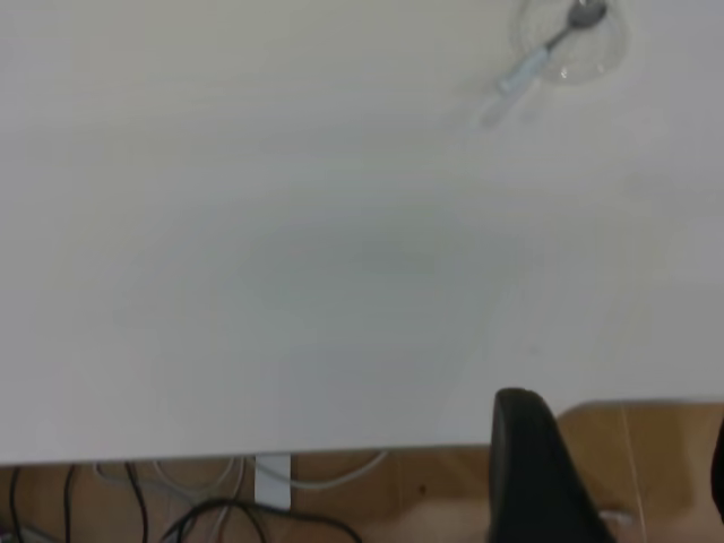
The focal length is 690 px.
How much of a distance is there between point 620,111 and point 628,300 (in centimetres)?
14.9

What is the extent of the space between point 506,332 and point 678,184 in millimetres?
169

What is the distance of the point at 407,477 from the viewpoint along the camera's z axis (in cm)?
120.0

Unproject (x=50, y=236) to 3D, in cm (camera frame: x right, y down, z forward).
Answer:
(-22.7, -3.0, 49.7)

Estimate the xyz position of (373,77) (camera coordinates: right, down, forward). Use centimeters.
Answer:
(0.3, -15.7, 53.8)

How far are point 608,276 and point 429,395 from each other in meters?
0.149

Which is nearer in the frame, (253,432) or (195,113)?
(253,432)

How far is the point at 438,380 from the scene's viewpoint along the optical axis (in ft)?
1.500

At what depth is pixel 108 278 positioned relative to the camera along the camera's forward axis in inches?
19.11

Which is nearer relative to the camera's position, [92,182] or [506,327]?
[506,327]

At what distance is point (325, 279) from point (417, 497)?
808mm

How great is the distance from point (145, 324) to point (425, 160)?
231mm

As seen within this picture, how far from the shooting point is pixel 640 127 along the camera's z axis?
0.518 meters

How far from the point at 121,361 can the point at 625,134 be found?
393mm

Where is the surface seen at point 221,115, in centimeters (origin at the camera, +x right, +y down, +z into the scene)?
(-11.3, -12.5, 52.9)

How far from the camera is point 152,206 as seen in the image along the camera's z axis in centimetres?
50.4

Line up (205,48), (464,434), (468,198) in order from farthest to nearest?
(205,48)
(468,198)
(464,434)

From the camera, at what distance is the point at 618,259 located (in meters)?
0.483

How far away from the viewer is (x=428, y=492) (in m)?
1.192

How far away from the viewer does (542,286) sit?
477mm

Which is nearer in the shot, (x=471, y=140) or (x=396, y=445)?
(x=396, y=445)

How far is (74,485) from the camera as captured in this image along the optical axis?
123.6 centimetres

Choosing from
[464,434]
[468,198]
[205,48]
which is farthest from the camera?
[205,48]
